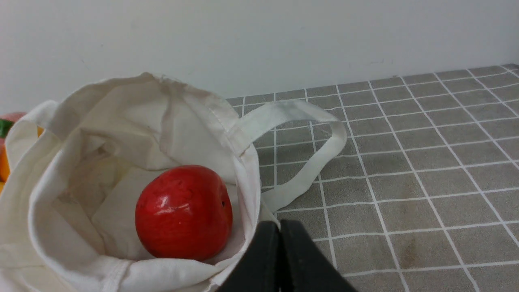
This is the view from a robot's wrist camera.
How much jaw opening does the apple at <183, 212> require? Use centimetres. About 8.0 centimetres
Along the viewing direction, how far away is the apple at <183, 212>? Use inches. About 11.0 inches
